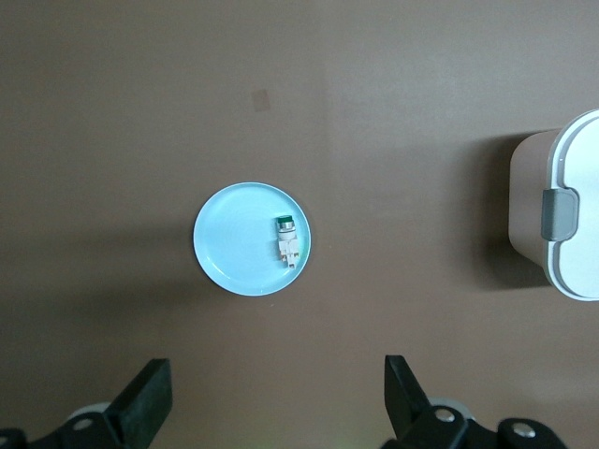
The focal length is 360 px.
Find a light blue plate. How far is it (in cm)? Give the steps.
Position in the image: (236, 242)
Endpoints: (194, 238), (310, 238)
Apparent size = 310 − 194 = 116 px
Actual size ≈ 18.4 cm
Distance = focal length × actual size / apparent size = 360 × 18.4 / 116 = 57.1 cm
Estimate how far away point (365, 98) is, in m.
0.549
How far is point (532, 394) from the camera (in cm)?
65.6
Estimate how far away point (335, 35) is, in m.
0.530
